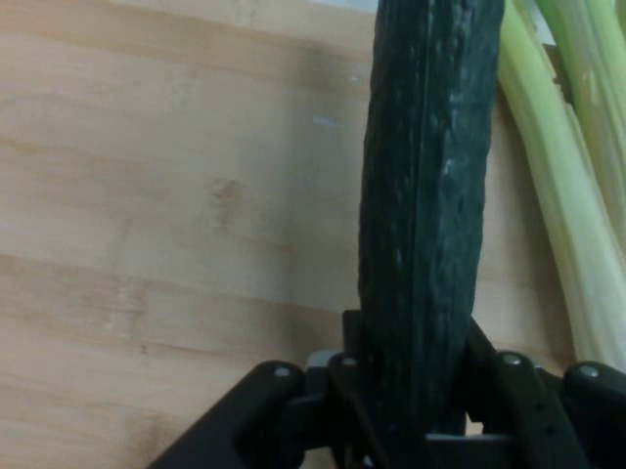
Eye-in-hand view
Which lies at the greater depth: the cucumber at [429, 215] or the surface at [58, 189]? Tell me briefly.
I'd go with the surface at [58, 189].
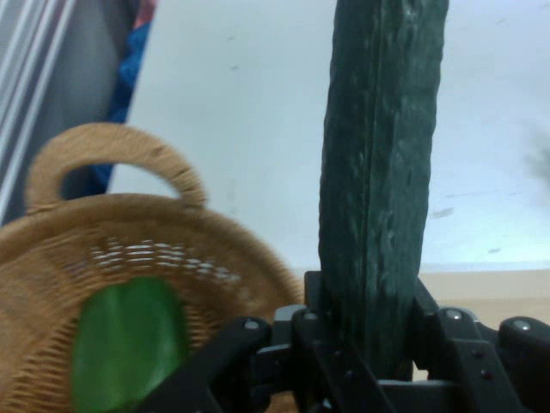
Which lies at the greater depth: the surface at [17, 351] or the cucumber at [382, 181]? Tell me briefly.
I'd go with the surface at [17, 351].
